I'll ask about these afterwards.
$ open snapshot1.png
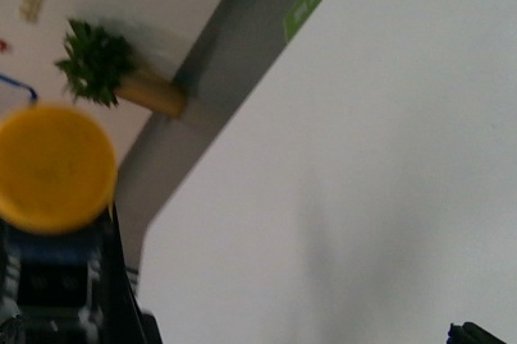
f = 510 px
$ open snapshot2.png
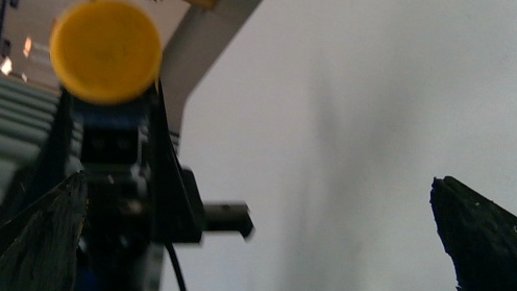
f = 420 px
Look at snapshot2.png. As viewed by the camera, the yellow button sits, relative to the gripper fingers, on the left.
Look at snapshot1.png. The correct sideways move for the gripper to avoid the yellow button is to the right.
